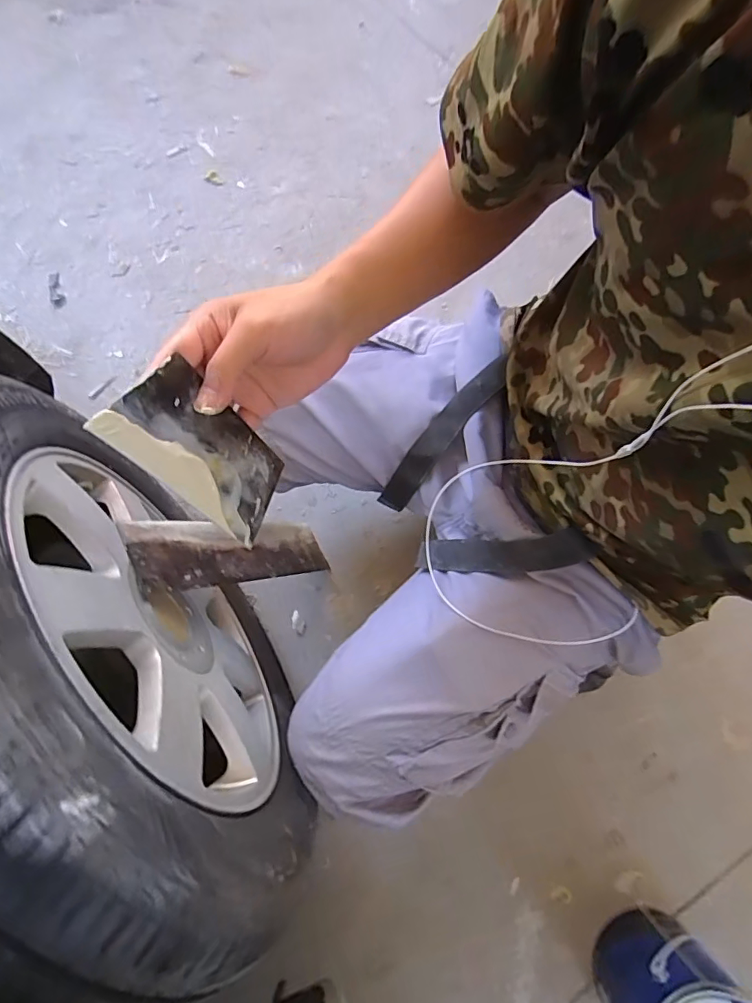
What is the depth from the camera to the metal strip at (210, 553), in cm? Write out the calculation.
Opposite edges: (129, 557), (325, 557)
Real size across the view ≈ 26.3 cm
Apparent size = 325 - 129 = 196 px
Focal length ≈ 500 px
Distance = focal length * real size / apparent size = 500 * 26.3 / 196 = 67.1 cm
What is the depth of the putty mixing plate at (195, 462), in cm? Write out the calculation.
Opposite edges: (87, 420), (252, 545)
Real size across the view ≈ 13.3 cm
Apparent size = sqrt((252 - 87)^2 + (545 - 420)^2) = 207 px
Distance = focal length * real size / apparent size = 500 * 13.3 / 207 = 32.1 cm
